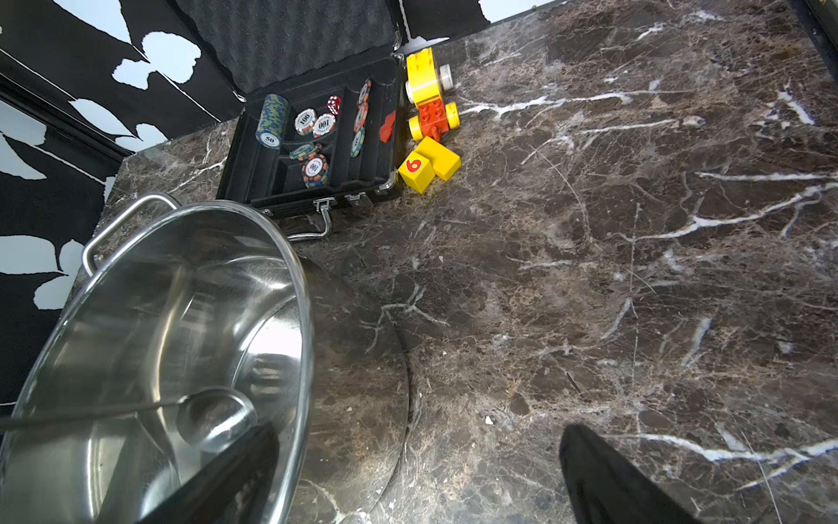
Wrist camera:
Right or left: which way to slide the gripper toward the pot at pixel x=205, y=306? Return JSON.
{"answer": "left"}

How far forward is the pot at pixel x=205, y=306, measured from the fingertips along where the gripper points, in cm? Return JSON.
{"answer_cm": 19.1}

